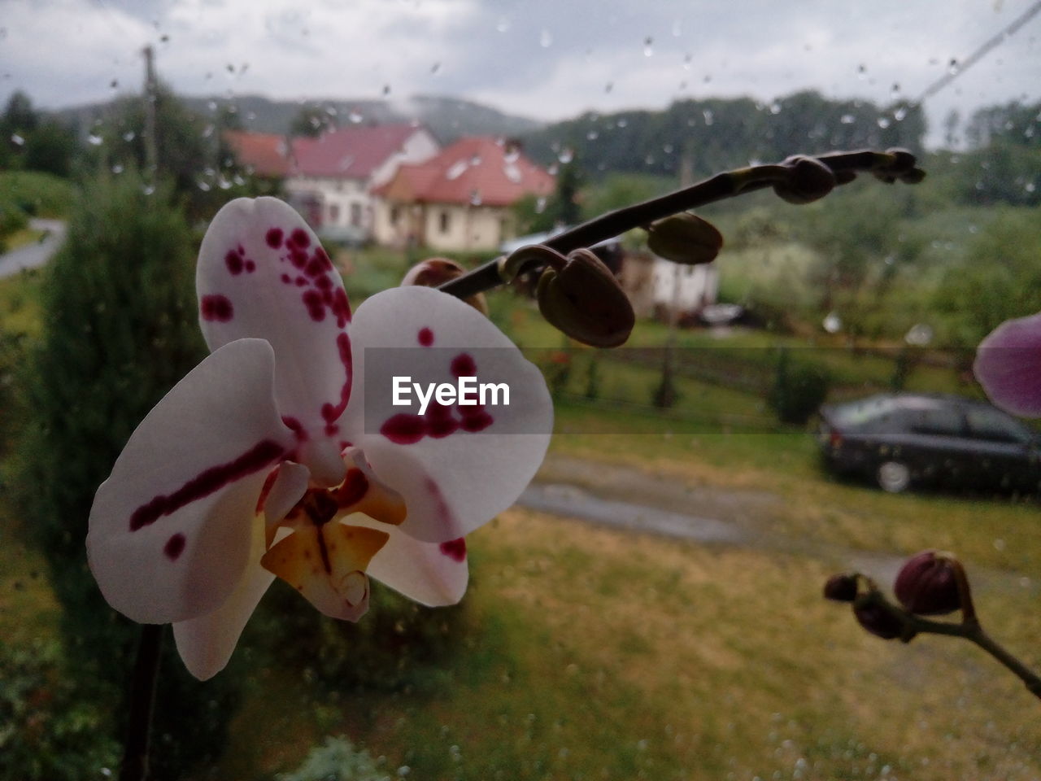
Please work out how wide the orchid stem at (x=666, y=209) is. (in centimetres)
0.4 cm.
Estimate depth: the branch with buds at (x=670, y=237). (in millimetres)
201 mm.
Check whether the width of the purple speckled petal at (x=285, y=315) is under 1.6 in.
Yes.
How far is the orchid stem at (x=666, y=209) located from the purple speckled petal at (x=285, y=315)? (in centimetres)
8.1 cm.
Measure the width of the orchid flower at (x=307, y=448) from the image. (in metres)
0.089 m.
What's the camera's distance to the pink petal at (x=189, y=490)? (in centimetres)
15.7 cm.
